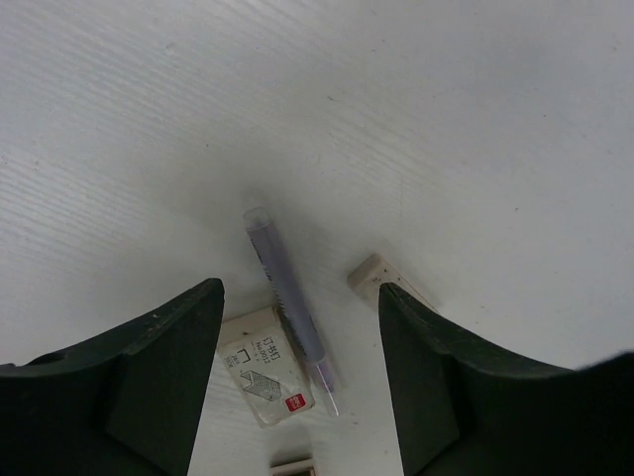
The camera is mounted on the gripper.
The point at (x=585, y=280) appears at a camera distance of 9 in.
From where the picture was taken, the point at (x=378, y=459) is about 9 in away.
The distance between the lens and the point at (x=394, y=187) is 7 in.
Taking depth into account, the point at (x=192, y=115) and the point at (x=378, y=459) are 9 in apart.
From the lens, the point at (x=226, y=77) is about 6 in away.
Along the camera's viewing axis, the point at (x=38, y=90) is 5 in out.
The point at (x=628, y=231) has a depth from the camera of 8 in.
